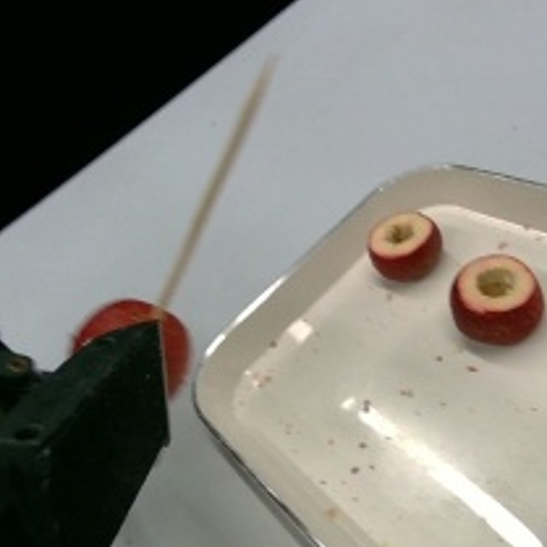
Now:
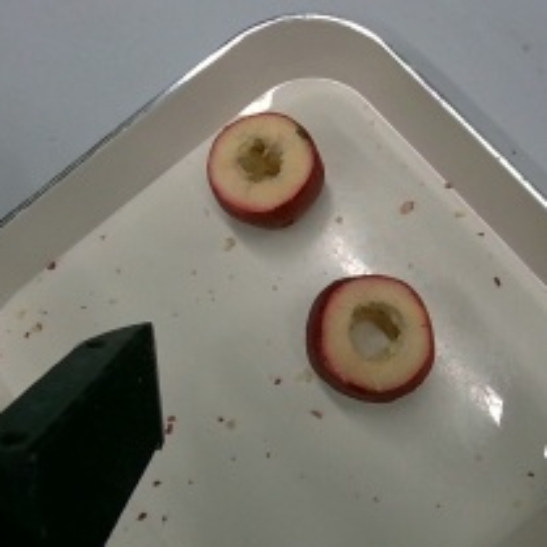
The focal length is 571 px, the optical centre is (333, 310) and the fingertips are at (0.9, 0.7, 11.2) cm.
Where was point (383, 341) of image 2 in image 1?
[502, 288]
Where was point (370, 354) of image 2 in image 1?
[495, 293]
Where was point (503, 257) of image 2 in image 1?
out of view
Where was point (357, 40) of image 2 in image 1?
[448, 174]
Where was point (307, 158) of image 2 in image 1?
[427, 224]
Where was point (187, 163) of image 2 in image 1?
[353, 269]
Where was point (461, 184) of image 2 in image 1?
[534, 222]
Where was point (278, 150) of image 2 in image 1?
[409, 227]
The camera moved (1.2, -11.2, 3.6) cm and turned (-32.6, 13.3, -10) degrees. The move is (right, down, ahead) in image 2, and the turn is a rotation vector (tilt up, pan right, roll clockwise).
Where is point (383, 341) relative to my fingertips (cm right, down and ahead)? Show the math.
Match in image 1: (502, 288)
Lens distortion: small
With the camera's turn undone = (502, 288) rotated by (32.6, -13.3, 10) degrees = (414, -51)
Parallax in y = -51 - 341 = -392 px
Pixels from centre = -51 - 310 = -361 px
Depth = (focal length * move down - pixels from centre * move ahead) / parallax = (571 * (-11.2) - (-361) * 3.6) / (-392) = (-6395.2 - (-1299.6)) / (-392) = -5095.6 / (-392) = 13.0 cm
Right of the camera = (x - centre x) * depth / focal length = (383 - 333) * 13.0 / 571 = 1.1 cm
Down from the camera = (y - centre y) * depth / focal length = (341 - 310) * 13.0 / 571 = 0.7 cm
From the fingertips = (right, down, depth) - fingertips = (1.1, 0.7, 13.0) - (0.9, 0.7, 11.2) = (0.2, 0.0, 1.8) cm
Would the fingertips close on that exact spot? no
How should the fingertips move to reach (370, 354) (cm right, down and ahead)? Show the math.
Match in image 1: (495, 293)
Lens distortion: small
With the camera's turn undone = (495, 293) rotated by (32.6, -13.3, 10) degrees = (405, -46)
Parallax in y = -46 - 354 = -400 px
Pixels from centre = -46 - 310 = -356 px
Depth = (focal length * move down - pixels from centre * move ahead) / parallax = (571 * (-11.2) - (-356) * 3.6) / (-400) = (-6395.2 - (-1281.6)) / (-400) = -5113.6 / (-400) = 12.8 cm
Right of the camera = (x - centre x) * depth / focal length = (370 - 333) * 12.8 / 571 = 0.8 cm
Down from the camera = (y - centre y) * depth / focal length = (354 - 310) * 12.8 / 571 = 1.0 cm
From the fingertips = (right, down, depth) - fingertips = (0.8, 1.0, 12.8) - (0.9, 0.7, 11.2) = (-0.1, 0.3, 1.6) cm
Would the fingertips close on that exact spot? maybe
